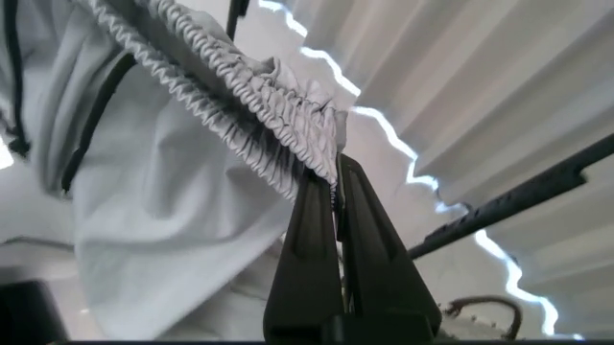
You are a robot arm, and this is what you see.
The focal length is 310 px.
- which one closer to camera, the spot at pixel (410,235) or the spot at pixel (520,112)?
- The spot at pixel (520,112).
